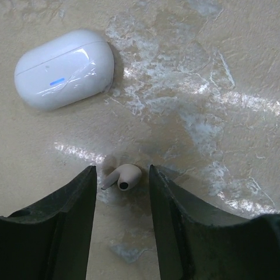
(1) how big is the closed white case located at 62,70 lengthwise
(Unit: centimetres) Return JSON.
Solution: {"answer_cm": 6.5}
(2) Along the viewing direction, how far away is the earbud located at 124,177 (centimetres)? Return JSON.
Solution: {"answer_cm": 14.4}
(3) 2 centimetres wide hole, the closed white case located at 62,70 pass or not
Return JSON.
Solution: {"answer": false}
